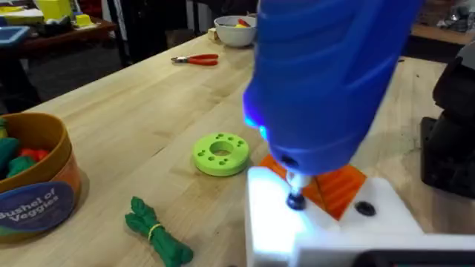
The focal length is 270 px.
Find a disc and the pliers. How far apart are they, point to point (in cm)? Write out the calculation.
Disc: at (221, 154), depth ≈ 43.8 cm
Pliers: at (194, 60), depth ≈ 75.6 cm
Offset across the image ≈ 25.9 cm
Depth offset = 75.6 - 43.8 = 31.8 cm
Total distance = sqrt(offset across the image^2 + depth offset^2) = sqrt(25.9^2 + 31.8^2) = 41.0 cm
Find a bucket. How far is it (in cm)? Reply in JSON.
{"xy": [33, 182], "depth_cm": 27.5}
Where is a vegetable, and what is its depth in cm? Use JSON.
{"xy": [158, 231], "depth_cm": 29.7}
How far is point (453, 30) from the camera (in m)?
1.422
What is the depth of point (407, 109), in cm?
58.1
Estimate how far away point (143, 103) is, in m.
0.575
